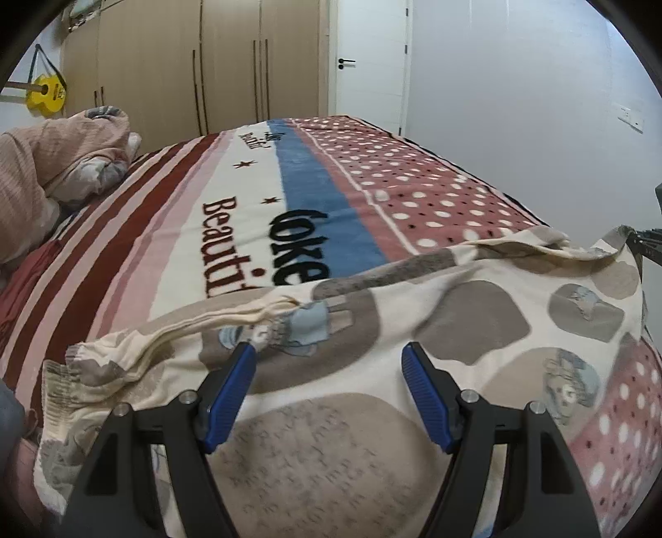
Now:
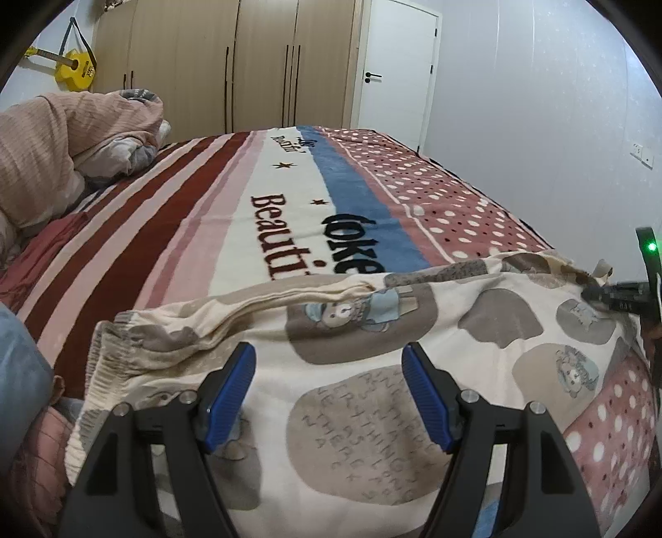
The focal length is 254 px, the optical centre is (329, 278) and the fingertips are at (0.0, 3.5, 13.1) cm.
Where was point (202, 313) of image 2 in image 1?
[124, 346]
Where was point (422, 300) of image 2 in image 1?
[358, 313]
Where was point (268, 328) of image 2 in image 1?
[185, 358]
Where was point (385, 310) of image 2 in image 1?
[311, 329]
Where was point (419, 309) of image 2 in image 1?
[354, 324]
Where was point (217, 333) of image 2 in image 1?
[141, 364]
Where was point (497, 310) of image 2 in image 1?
[468, 311]
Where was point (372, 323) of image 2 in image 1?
[298, 346]
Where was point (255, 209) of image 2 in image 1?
[205, 217]
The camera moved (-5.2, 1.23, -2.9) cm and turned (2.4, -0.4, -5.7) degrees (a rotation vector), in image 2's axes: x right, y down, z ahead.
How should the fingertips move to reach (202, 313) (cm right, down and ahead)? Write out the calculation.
Same point in image 1: (124, 346)
Lens distortion: too large to triangulate
Depth ≈ 14.7 cm
Right of the camera ≈ -8.1 cm
Down from the camera ≈ 2.2 cm
From the fingertips = (right, down, depth) - fingertips = (-8.1, 2.2, 14.7) - (0.0, 3.5, 13.1) = (-8.1, -1.3, 1.6) cm
Would closing now pinch that exact spot? no
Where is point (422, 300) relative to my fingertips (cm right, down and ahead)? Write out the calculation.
Same point in image 1: (358, 313)
Lens distortion: small
With the camera's turn undone = (358, 313) rotated by (-2.4, 0.4, 5.7) degrees = (356, 327)
Parallax in x = 356 - 422 = -66 px
Pixels from centre = 356 - 329 = 27 px
Depth = (focal length * move right - pixels from centre * move ahead) / parallax = (254 * (-5.2) - 27 * (-2.9)) / (-66) = (-1320.8 - (-78.3)) / (-66) = -1242.5 / (-66) = 18.8 cm
Right of the camera ≈ 7.2 cm
Down from the camera ≈ 1.7 cm
From the fingertips = (right, down, depth) - fingertips = (7.2, 1.7, 18.8) - (0.0, 3.5, 13.1) = (7.2, -1.8, 5.7) cm
Would closing now pinch that exact spot? no
